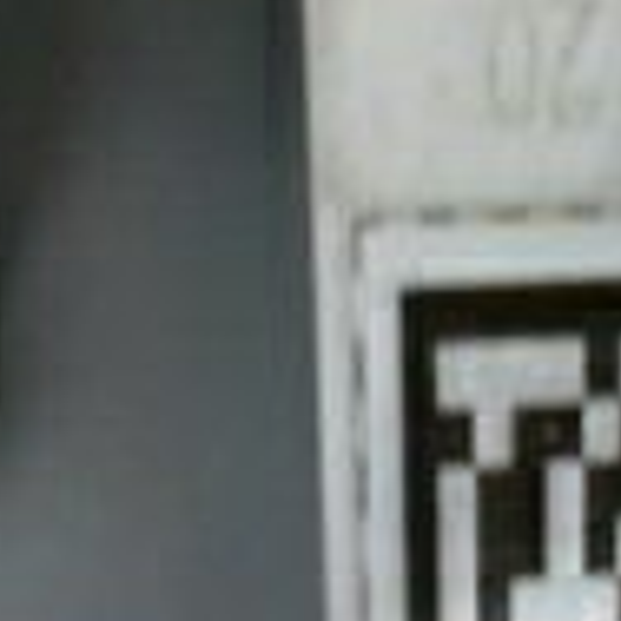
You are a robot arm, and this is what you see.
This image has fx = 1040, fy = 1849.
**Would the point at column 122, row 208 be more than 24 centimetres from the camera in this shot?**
no

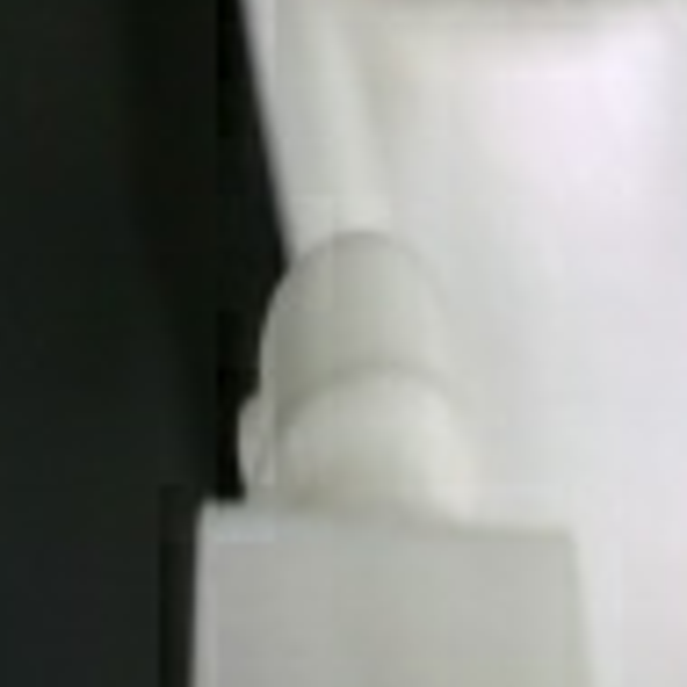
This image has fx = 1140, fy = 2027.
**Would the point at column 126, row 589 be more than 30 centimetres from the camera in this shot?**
no

